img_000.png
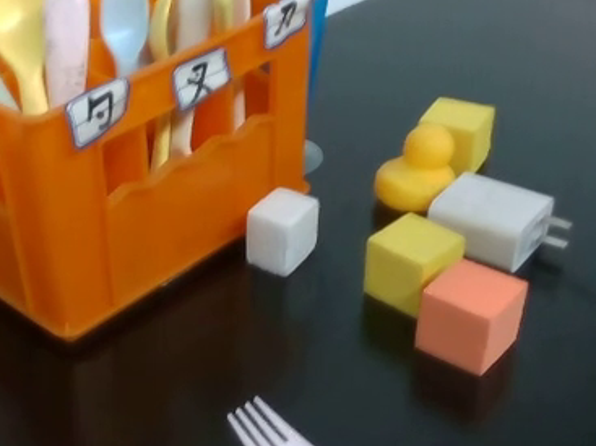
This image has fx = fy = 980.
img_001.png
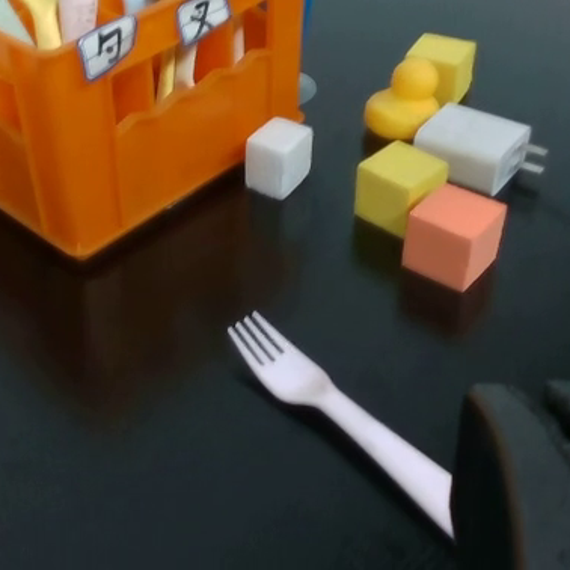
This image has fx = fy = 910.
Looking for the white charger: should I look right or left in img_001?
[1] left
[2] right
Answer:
2
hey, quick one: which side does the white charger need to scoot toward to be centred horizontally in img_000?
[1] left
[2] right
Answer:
1
